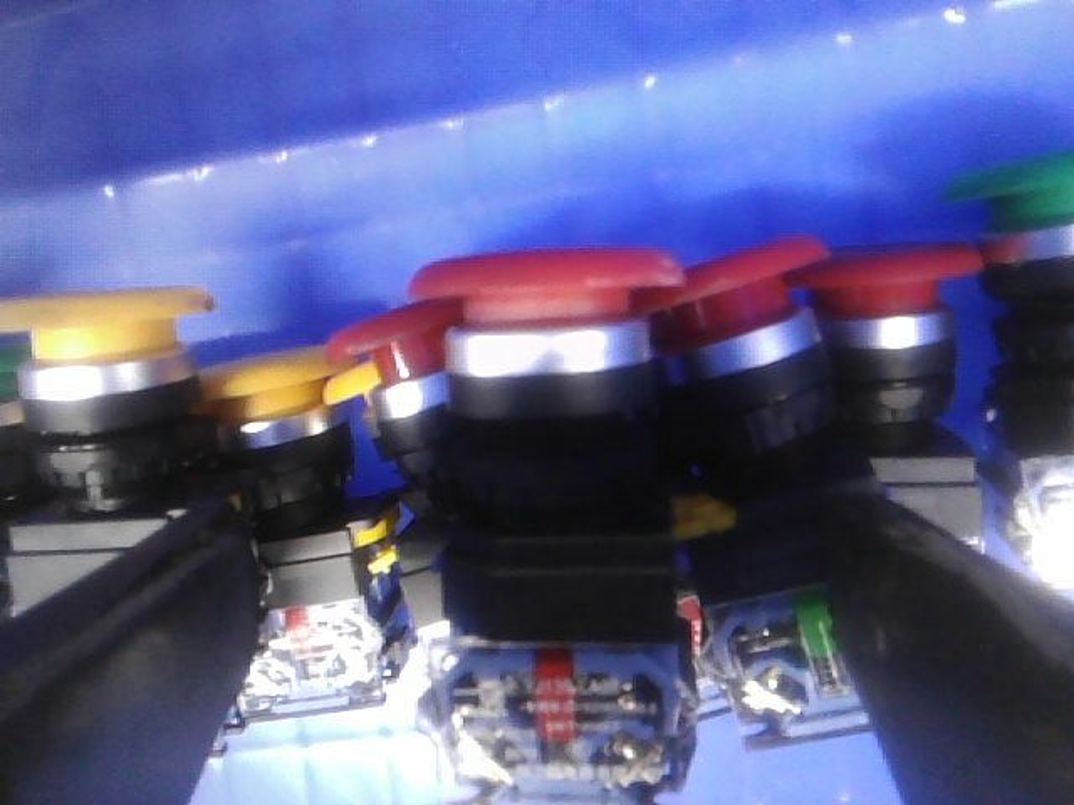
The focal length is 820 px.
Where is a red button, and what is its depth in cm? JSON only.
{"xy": [546, 285], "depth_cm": 10.9}
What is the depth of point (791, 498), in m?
0.128
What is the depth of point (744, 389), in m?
0.133
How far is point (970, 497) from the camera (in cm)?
15.0
